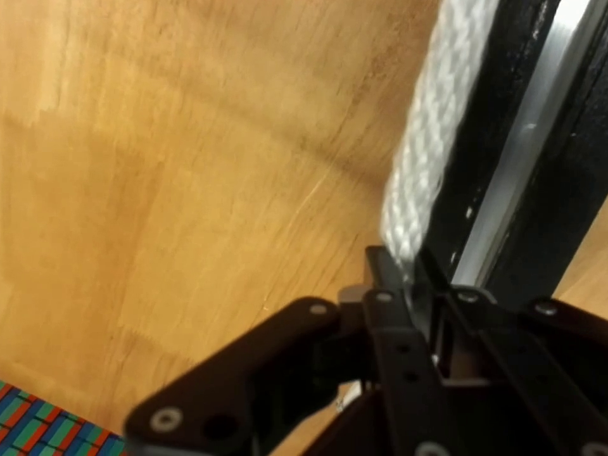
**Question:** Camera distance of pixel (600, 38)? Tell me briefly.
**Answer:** Maybe 0.142 metres.

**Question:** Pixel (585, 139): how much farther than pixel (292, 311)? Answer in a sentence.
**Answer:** I'd say 0.038 metres.

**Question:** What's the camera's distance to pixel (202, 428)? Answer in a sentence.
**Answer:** Pixel (202, 428) sits about 0.083 metres away.

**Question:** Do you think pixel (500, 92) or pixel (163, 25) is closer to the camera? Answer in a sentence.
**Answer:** The nearer one is pixel (500, 92).

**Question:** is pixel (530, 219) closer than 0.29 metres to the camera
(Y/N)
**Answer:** Y

